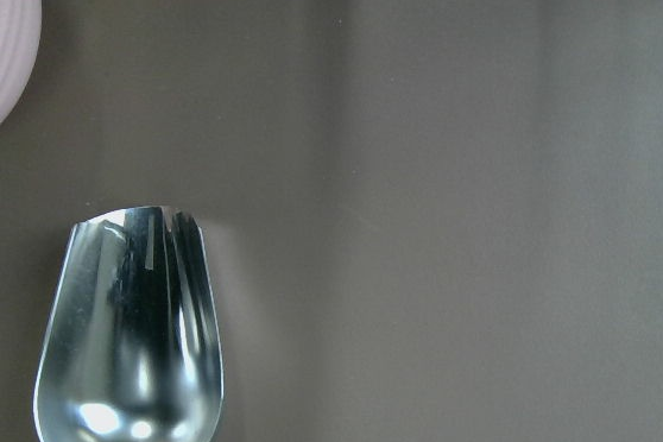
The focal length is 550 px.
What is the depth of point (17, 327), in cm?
31.3
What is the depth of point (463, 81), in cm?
29.0
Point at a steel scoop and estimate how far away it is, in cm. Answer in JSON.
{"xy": [132, 379], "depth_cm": 28.5}
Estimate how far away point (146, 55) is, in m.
0.297
